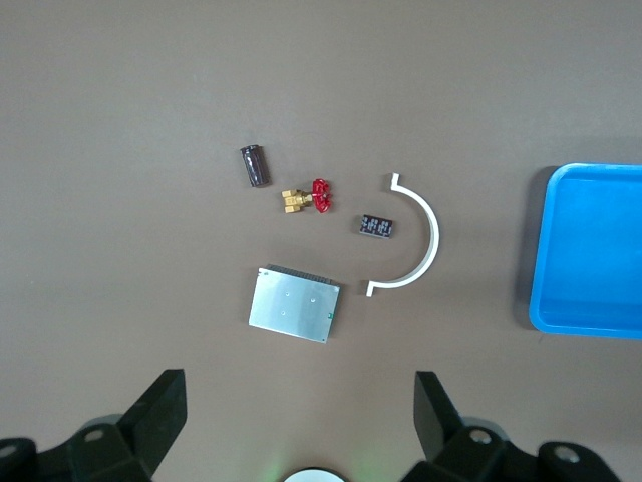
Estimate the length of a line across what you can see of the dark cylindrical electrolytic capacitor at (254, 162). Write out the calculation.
Real size ≈ 6.3 cm
Edge pixels: (249, 144), (262, 185)
Size in pixels = √((262 - 249)² + (185 - 144)²) = 43 px
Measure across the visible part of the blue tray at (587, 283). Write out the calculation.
Real size ≈ 26.0 cm
Edge pixels: (585, 335), (591, 164)
Size in pixels = √((591 - 585)² + (335 - 164)²) = 171 px
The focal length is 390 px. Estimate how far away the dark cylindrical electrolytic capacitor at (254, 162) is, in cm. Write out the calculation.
Depth = focal length · real size / size in pixels = 390 · 6.3 / 43 = 57.1 cm
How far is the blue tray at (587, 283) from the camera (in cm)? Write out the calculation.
Depth = focal length · real size / size in pixels = 390 · 26.0 / 171 = 59.3 cm
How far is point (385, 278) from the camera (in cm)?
63.7
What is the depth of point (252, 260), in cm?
64.7
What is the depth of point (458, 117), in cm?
58.5
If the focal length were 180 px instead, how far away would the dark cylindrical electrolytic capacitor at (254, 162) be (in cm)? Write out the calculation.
Depth = focal length · real size / size in pixels = 180 · 6.3 / 43 = 26.4 cm
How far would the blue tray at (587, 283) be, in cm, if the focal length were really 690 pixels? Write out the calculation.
Depth = focal length · real size / size in pixels = 690 · 26.0 / 171 = 104.9 cm
